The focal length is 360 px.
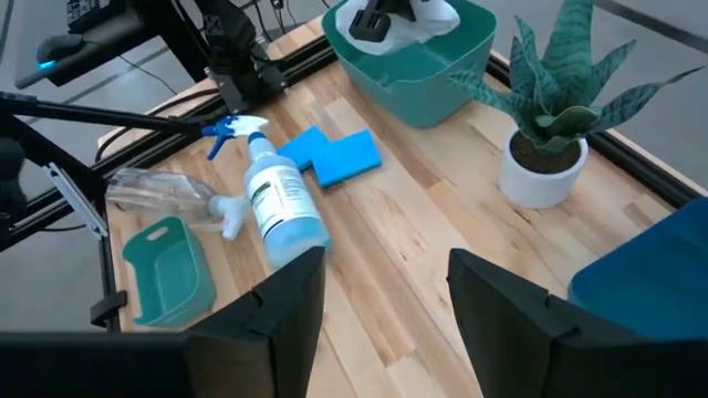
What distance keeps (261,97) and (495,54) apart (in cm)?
44.2

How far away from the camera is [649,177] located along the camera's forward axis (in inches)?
17.88

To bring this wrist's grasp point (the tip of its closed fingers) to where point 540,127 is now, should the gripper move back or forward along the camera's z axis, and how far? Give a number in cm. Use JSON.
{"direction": "forward", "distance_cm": 26.6}

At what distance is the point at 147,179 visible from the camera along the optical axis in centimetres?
58.8

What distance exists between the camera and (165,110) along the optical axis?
793mm

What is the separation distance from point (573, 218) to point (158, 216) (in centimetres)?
62.3

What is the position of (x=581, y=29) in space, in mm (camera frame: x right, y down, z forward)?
(230, -174, 360)

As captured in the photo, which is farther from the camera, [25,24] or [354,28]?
[25,24]

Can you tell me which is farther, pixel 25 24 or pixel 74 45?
pixel 25 24

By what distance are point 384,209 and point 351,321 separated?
167 millimetres

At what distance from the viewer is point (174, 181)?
1.885ft

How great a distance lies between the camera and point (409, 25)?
537 millimetres

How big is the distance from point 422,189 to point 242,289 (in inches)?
11.86

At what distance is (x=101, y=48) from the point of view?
92.4 cm

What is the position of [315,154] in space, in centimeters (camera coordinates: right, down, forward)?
(-6.3, -7.8, 59.6)

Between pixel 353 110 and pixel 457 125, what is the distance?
19.1cm

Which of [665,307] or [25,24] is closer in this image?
[665,307]

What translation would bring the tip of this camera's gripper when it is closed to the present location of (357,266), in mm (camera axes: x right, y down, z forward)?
(-5, 72, 389)

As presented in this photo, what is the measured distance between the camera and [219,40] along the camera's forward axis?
0.596 metres

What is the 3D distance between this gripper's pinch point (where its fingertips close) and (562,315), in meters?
0.052

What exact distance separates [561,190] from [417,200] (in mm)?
186

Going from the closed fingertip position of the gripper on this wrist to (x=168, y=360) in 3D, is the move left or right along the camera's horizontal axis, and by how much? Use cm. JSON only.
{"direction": "left", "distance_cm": 2.9}

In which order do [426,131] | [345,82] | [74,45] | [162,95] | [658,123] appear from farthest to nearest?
[162,95] → [658,123] → [74,45] → [345,82] → [426,131]

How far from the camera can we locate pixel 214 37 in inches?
23.26

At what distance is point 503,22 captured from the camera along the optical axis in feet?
6.673

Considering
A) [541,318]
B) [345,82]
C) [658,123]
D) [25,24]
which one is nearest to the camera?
[541,318]

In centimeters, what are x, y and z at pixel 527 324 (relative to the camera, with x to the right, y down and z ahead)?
(3.2, 2.2, 6.5)
